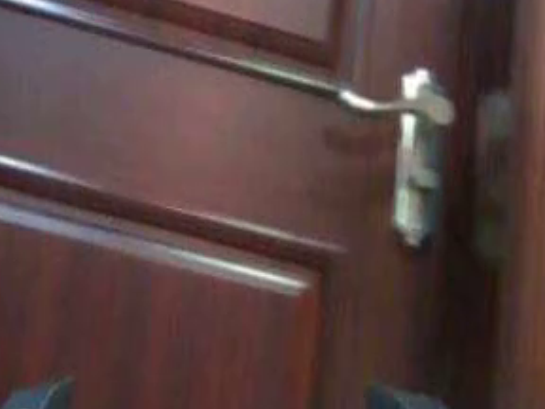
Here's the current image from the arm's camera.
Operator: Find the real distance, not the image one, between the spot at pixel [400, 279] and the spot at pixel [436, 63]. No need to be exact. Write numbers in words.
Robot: nineteen centimetres
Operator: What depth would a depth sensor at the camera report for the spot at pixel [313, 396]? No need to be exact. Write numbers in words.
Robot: sixty-four centimetres
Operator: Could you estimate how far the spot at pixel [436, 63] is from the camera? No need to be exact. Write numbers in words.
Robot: seventy-two centimetres
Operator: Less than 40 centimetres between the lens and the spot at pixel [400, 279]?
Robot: no
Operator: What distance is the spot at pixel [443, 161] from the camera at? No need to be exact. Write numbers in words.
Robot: seventy centimetres
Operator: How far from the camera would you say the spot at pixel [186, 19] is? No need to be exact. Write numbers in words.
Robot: sixty-six centimetres
